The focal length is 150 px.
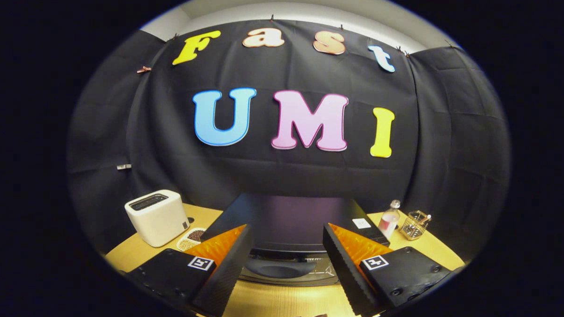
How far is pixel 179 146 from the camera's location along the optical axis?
615 millimetres

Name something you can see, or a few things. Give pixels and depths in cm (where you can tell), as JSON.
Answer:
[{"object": "small clear bottle", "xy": [390, 219]}, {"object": "wire basket", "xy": [414, 224]}, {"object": "white slot toaster", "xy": [157, 217]}, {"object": "wooden table", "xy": [283, 303]}, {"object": "toaster oven", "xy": [291, 222], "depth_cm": 26.6}, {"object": "rounded grey bar", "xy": [279, 268]}]

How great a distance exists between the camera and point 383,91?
61.6 centimetres

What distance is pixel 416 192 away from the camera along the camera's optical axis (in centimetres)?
64.6

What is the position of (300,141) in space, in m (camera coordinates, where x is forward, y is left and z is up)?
(0.655, -0.080, 0.083)

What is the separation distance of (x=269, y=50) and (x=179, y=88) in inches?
20.06

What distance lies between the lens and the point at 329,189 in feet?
2.223

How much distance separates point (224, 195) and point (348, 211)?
21.93 inches

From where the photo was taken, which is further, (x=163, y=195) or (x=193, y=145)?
(x=193, y=145)

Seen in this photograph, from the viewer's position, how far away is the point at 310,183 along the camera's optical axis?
674 millimetres

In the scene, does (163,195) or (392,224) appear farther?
(163,195)

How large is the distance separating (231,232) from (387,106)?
2.890ft

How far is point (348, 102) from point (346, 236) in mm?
696

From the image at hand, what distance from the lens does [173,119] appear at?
0.599 m

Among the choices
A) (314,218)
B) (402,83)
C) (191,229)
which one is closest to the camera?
(314,218)

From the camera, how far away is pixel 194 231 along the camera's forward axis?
1.268 feet

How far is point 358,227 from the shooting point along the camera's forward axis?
0.777 ft

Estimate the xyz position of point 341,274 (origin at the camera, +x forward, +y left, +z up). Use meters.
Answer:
(0.067, -0.039, -0.089)
